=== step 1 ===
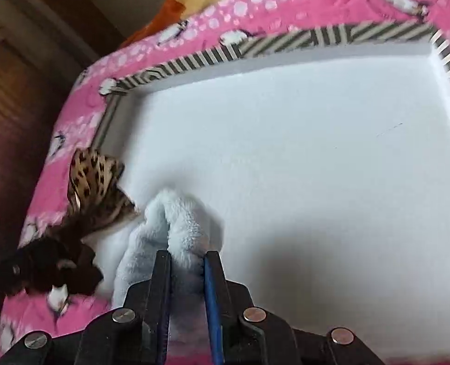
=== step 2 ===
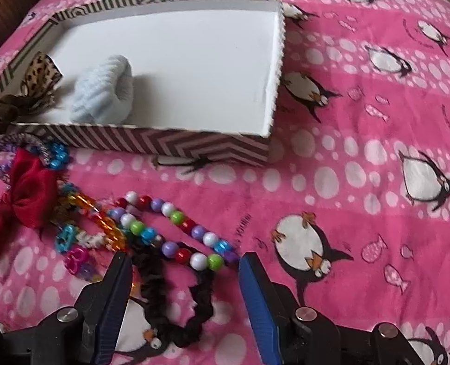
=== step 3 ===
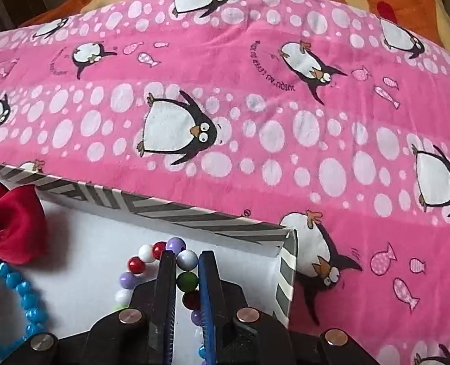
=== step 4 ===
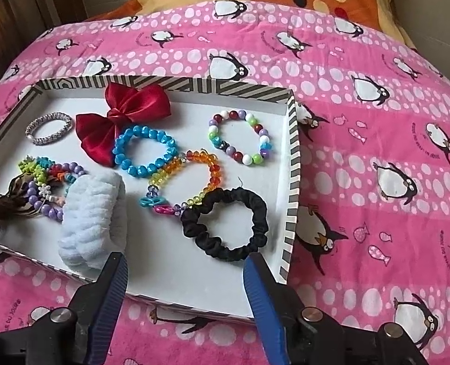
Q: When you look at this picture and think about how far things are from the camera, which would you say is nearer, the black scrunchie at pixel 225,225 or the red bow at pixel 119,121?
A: The nearer one is the black scrunchie.
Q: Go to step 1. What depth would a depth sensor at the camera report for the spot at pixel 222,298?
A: 0.087 m.
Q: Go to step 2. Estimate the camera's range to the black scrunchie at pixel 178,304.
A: Roughly 0.160 m.
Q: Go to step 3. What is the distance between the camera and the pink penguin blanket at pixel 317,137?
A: Its depth is about 0.181 m.
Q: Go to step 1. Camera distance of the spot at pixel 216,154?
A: The camera is 0.236 m from the spot at pixel 216,154.
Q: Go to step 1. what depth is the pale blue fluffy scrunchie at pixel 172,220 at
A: 0.126 m from the camera.
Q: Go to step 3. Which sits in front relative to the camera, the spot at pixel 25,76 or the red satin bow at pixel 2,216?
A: That's the red satin bow at pixel 2,216.
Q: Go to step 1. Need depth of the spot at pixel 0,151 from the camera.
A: About 0.405 m from the camera.
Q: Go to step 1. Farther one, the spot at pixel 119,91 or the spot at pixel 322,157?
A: I think the spot at pixel 119,91.
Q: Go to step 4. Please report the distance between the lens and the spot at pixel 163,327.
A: The depth is 0.182 m.
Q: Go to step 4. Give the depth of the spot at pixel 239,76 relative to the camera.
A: The camera is 0.348 m from the spot at pixel 239,76.
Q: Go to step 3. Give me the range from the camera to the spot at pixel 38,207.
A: Looks like 0.137 m.
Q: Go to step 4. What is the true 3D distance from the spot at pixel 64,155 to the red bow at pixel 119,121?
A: roughly 0.072 m
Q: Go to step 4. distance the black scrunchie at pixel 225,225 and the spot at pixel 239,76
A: 0.208 m
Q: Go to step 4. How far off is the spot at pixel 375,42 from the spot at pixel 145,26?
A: It comes to 0.384 m.
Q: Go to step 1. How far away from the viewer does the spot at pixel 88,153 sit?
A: 0.203 m, roughly.
